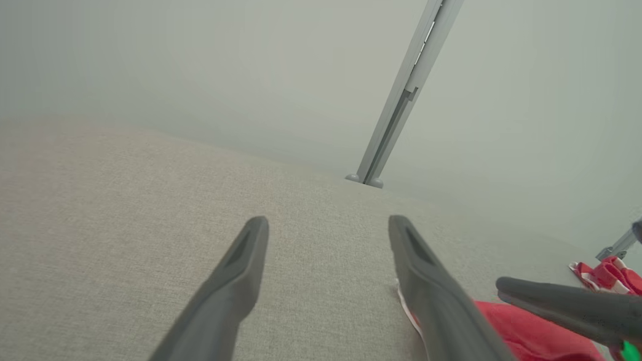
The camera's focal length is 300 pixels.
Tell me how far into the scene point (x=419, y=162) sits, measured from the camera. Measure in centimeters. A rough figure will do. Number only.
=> 82
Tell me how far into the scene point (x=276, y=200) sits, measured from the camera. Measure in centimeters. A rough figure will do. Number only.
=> 38
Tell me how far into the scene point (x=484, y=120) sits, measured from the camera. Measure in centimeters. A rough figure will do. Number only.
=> 76
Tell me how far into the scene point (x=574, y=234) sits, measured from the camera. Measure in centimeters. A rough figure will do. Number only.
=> 95
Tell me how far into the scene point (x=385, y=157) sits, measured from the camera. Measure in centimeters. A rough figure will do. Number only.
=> 80
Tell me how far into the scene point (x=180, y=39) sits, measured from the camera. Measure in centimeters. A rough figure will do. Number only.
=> 63
